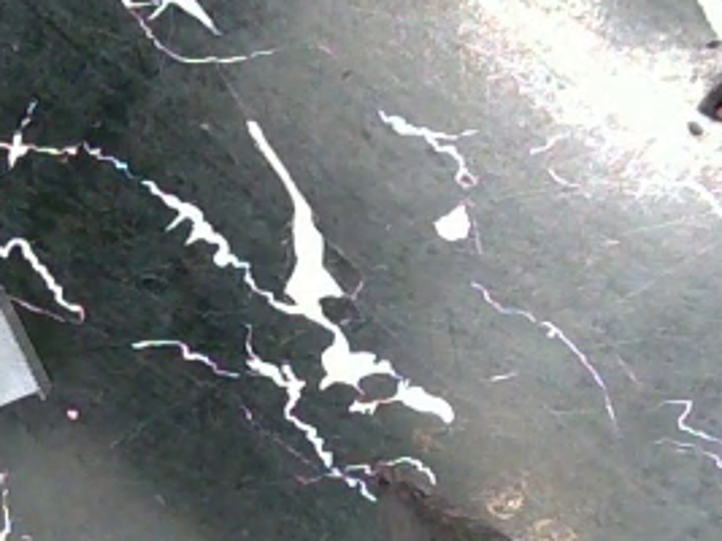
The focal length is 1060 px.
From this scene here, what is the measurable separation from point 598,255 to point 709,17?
0.042m

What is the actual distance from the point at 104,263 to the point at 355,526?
69 millimetres

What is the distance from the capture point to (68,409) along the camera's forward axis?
0.620 ft

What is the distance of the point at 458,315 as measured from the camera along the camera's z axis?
7.57 inches

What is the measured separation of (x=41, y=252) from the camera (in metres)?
0.182

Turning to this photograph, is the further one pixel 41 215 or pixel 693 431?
pixel 693 431

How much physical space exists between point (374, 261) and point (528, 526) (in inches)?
2.37

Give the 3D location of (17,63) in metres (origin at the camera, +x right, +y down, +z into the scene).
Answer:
(-0.058, -0.035, 0.173)

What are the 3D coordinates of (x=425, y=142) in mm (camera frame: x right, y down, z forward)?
(10, -21, 184)

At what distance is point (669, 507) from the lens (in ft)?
0.676

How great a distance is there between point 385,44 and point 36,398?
88mm

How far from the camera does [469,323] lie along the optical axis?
193 millimetres

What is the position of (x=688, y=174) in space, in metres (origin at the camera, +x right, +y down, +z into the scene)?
(0.054, -0.016, 0.190)

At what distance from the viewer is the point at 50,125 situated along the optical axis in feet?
0.579

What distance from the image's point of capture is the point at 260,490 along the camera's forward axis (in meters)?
0.197

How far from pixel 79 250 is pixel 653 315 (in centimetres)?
10.2

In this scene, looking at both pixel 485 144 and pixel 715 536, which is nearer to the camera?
pixel 485 144

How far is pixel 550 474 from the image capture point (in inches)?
7.95

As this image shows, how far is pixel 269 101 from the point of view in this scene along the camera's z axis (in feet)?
0.590

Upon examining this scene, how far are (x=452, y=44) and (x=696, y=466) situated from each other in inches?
3.54
